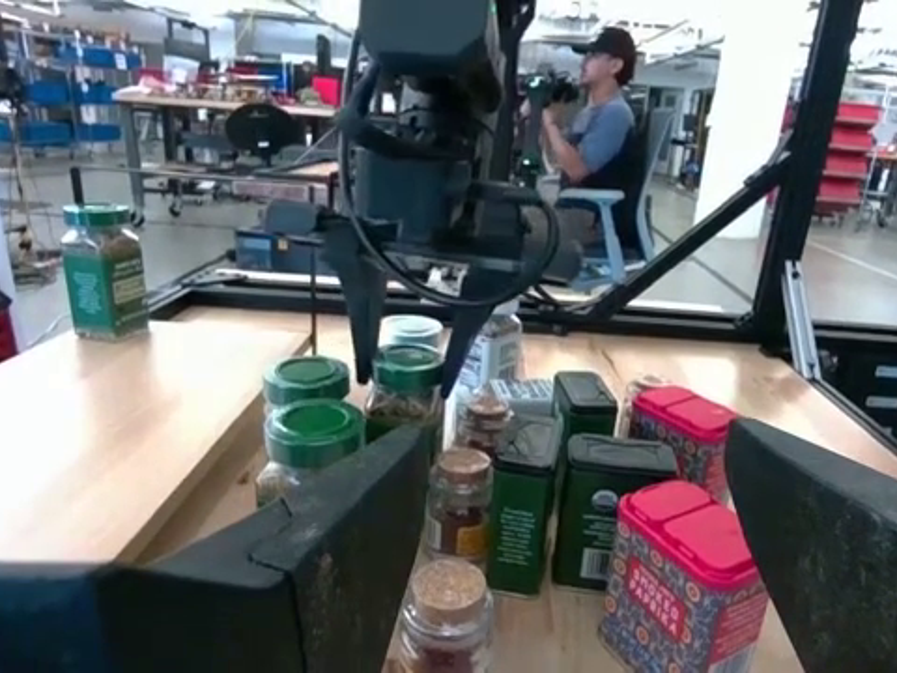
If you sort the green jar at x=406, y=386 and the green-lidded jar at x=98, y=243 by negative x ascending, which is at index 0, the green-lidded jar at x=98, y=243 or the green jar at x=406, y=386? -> the green jar
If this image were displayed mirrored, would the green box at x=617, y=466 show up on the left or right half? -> left
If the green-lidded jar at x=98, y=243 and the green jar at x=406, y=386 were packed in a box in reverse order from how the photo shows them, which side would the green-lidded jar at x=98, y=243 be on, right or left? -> right
